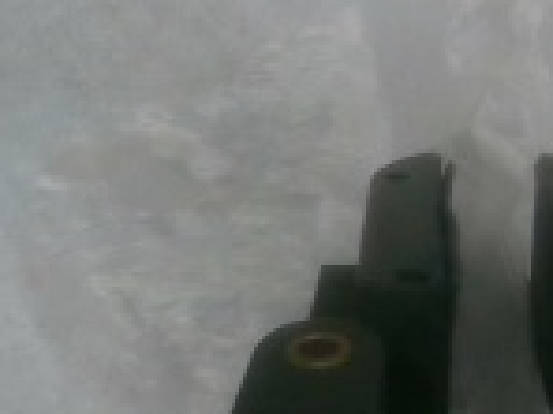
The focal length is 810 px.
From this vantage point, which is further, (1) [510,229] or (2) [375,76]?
(2) [375,76]

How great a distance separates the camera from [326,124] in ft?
0.40

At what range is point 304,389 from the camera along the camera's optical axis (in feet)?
0.22

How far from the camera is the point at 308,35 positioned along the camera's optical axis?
0.432 feet

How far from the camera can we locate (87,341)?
0.11 meters

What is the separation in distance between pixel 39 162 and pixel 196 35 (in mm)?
31

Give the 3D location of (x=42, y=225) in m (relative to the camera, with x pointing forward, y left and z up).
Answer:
(0.123, 0.032, -0.003)

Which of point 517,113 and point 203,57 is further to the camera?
point 203,57

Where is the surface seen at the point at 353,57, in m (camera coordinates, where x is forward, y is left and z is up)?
(0.128, -0.012, 0.024)

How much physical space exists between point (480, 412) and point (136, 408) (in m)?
0.04

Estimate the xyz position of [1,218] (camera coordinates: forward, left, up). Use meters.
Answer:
(0.124, 0.038, -0.002)

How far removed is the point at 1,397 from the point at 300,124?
0.06m

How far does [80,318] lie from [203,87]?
0.130 feet

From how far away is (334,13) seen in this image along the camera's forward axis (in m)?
0.13

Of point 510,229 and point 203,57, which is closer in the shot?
point 510,229

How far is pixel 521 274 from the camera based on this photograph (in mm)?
93

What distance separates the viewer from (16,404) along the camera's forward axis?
11.1 cm

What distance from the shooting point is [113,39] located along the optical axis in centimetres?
13.7

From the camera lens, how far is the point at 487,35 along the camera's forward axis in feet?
0.39

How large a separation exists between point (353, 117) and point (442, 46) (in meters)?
0.02
